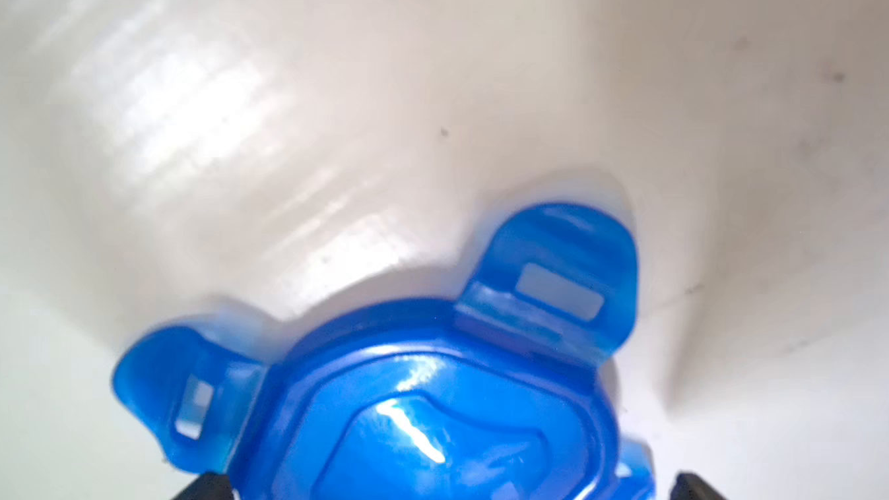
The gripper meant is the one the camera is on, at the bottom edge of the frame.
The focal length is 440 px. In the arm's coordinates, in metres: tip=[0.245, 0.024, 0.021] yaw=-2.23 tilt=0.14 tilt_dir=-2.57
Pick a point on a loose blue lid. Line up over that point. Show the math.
Loose blue lid: pixel (427, 454)
Going straight down, the gripper lands at: (447, 476)
Gap right in the image ≈ -0.004 m
Gap up in the image ≈ 0.007 m
Image right, in the arm's axes = (cos(yaw), sin(yaw)) = (cos(-2.23), sin(-2.23)) = (-0.612, -0.790)
Image up, in the arm's axes = (-sin(yaw), cos(yaw)) = (0.790, -0.612)
Move = gap right × image right + gap up × image up = -0.004 × (-0.612, -0.790) + 0.007 × (0.790, -0.612) = (0.008, -0.001) m
New position = tip + move = (0.245, 0.024) + (0.008, -0.001) = (0.253, 0.023) m
Distance to move = √(0.008² + (-0.001)²) = 0.008 m
Lined up before moving (within 0.02 m)? 0.008 < 0.02, so yes
